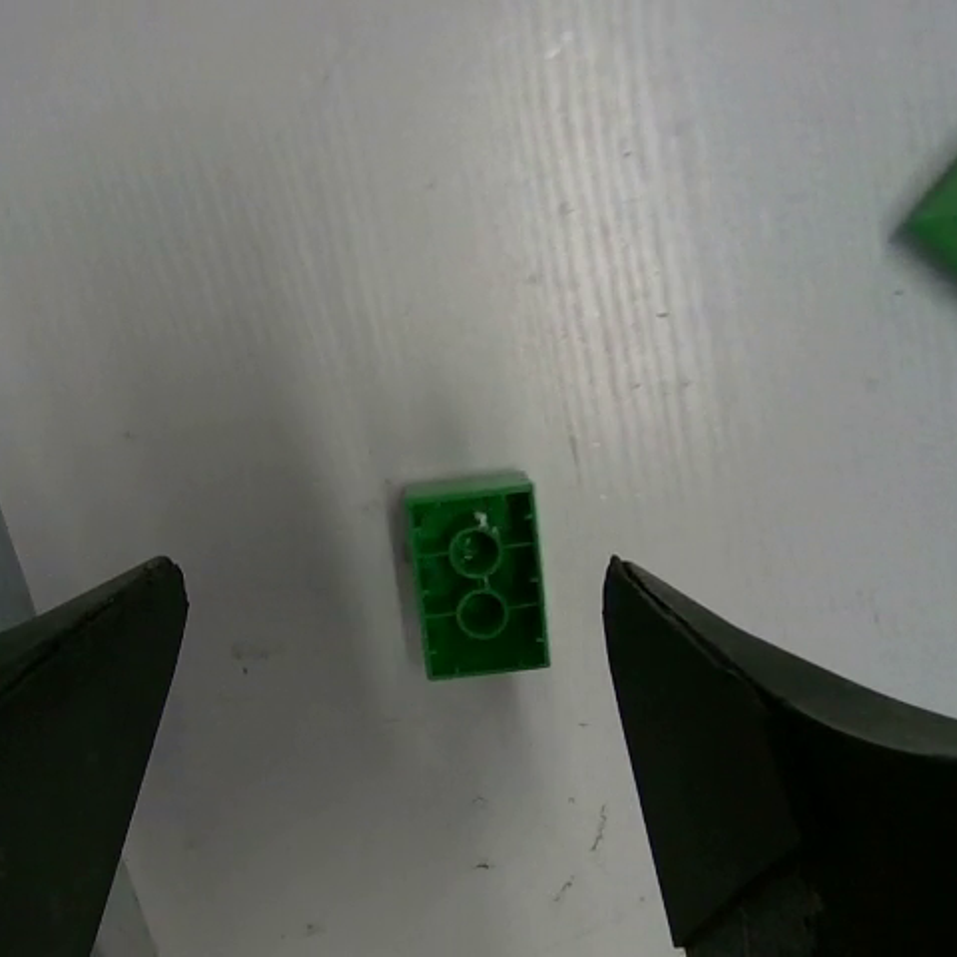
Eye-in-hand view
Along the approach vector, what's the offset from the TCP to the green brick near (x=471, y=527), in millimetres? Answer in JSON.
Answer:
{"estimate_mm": 33}
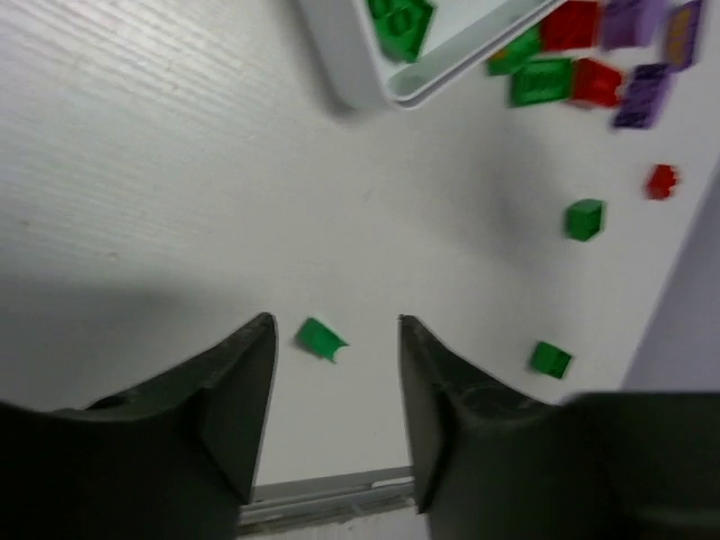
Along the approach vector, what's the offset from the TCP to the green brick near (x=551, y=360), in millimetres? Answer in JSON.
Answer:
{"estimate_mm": 145}
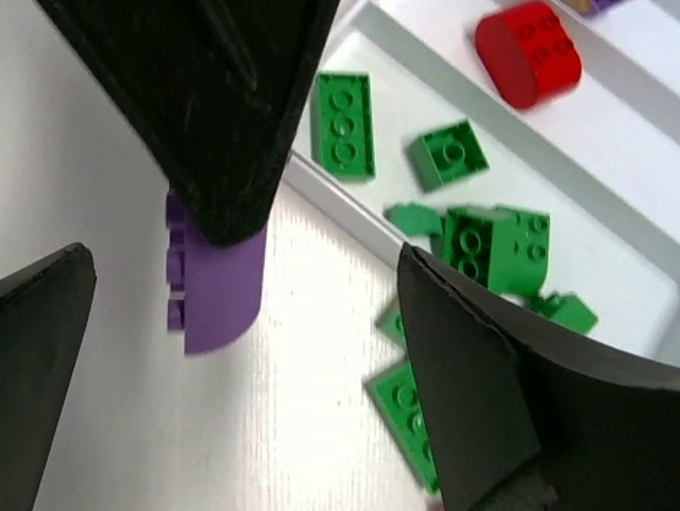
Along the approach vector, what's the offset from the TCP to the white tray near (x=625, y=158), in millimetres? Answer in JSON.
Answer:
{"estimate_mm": 163}
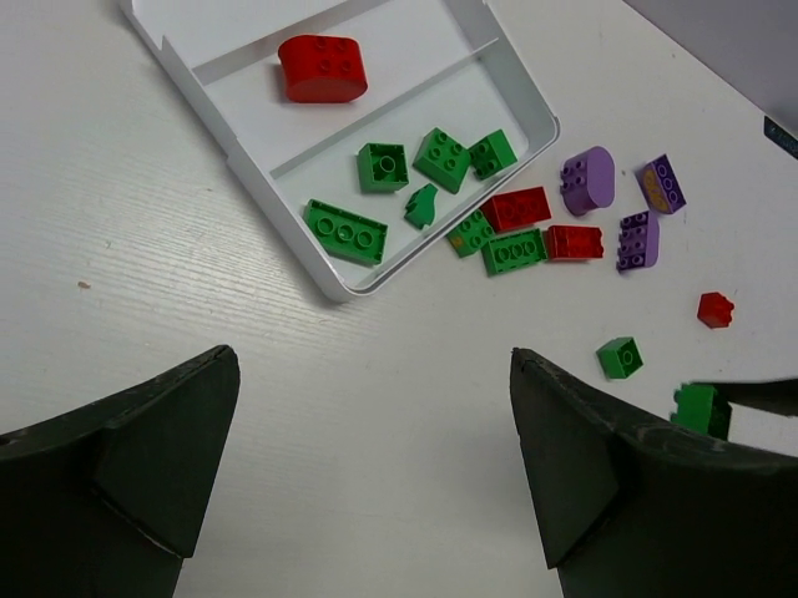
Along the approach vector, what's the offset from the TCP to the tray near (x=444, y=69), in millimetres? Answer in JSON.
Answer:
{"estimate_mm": 332}
